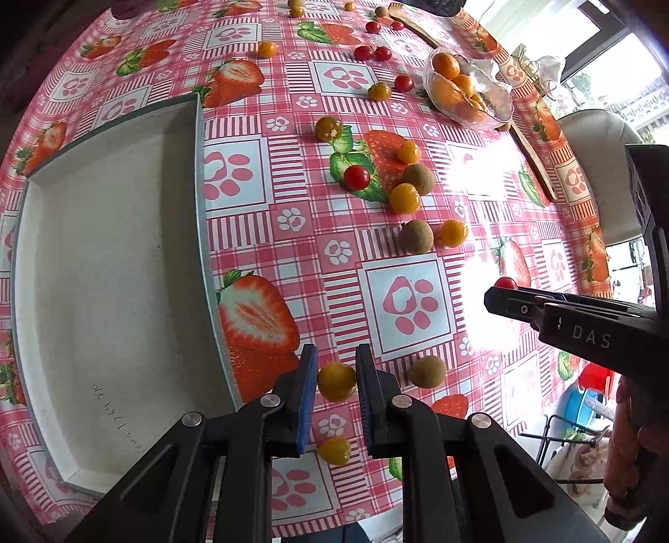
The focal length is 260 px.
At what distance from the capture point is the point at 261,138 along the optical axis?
18.3cm

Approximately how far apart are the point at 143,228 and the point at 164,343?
85 mm

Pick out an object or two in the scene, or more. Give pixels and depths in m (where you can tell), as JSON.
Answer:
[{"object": "white tray", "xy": [105, 272]}, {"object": "yellow cherry tomato", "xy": [337, 381], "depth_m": 0.111}, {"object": "longan", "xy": [427, 372], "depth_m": 0.166}]

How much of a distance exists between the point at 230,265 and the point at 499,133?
1.241ft

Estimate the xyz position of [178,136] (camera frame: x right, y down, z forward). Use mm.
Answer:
(-134, -126, 162)

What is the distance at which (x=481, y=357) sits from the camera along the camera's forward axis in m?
0.203

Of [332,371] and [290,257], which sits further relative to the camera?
[290,257]

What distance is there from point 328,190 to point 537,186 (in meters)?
0.314

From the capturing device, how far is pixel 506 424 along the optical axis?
0.200 metres

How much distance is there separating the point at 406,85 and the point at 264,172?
19.2 cm

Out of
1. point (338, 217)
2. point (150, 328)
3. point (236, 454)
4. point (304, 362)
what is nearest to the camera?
point (236, 454)

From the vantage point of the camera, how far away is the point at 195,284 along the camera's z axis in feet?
0.504

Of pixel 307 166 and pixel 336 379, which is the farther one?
pixel 307 166

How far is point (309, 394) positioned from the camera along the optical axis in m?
0.090

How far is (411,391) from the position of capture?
18.3 centimetres

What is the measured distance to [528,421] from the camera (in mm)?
210

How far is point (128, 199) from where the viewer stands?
0.146 metres

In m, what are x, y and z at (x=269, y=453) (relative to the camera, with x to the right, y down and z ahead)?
(-0.021, 0.051, 0.065)
